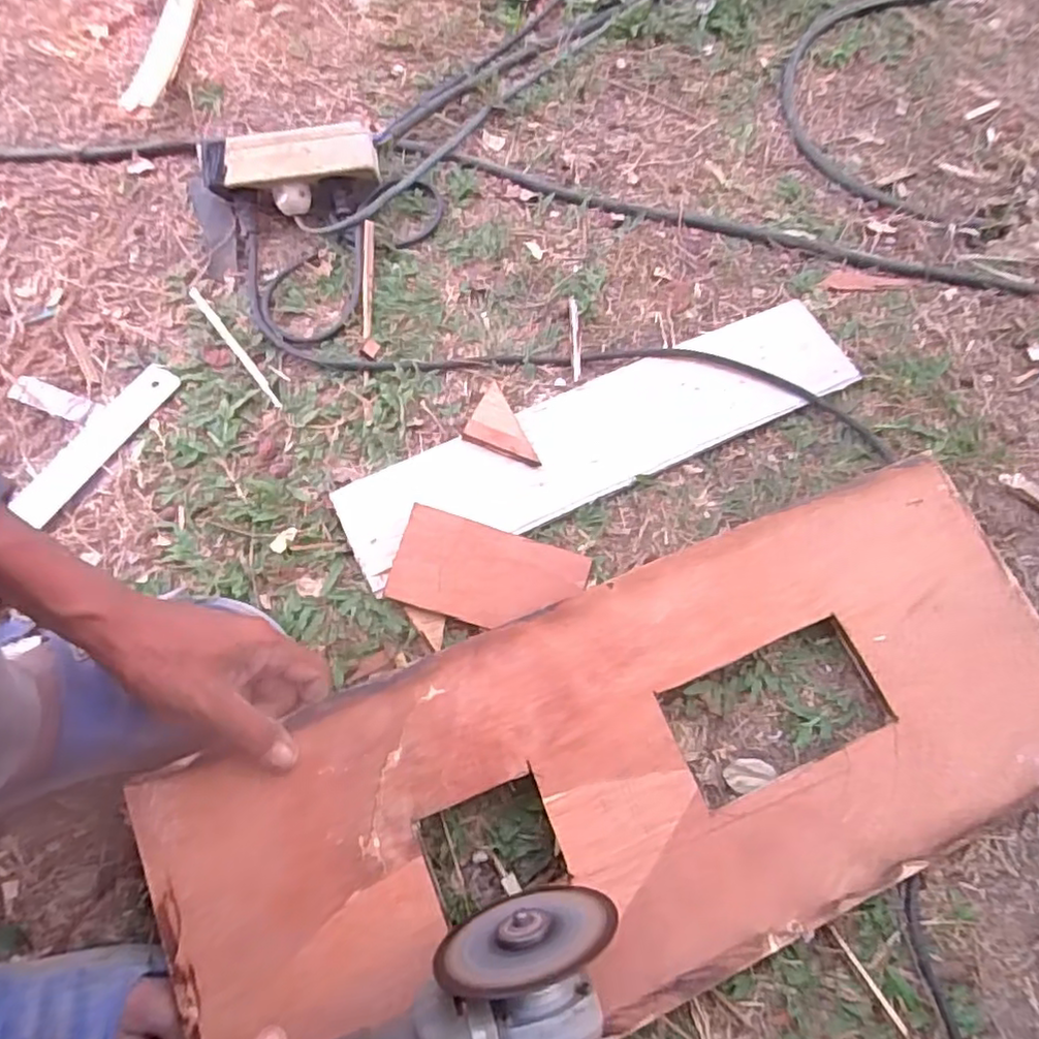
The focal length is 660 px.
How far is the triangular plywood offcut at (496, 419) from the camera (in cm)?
55.0
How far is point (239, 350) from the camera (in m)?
0.596
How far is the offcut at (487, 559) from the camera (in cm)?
50.5
